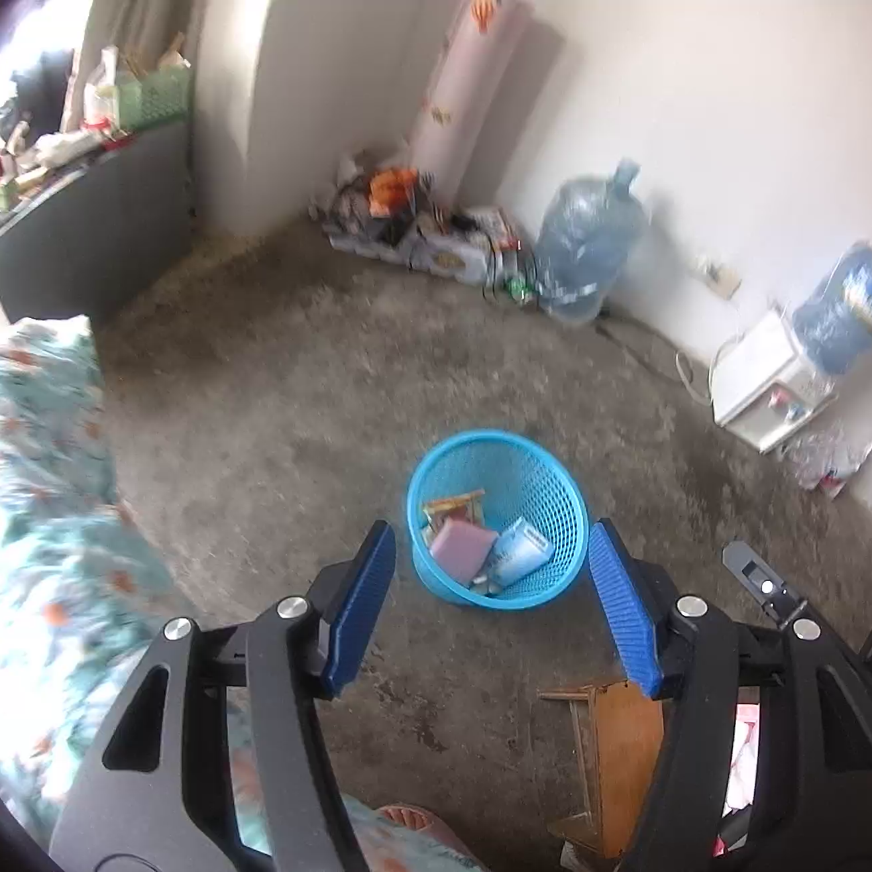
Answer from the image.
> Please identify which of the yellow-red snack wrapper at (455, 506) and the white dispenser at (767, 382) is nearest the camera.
The yellow-red snack wrapper.
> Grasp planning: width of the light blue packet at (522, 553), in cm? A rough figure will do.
7 cm.
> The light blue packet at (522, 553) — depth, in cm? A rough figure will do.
59 cm.
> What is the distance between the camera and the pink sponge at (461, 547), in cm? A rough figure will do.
59 cm.
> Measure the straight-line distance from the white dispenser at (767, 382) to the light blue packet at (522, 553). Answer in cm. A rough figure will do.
92 cm.
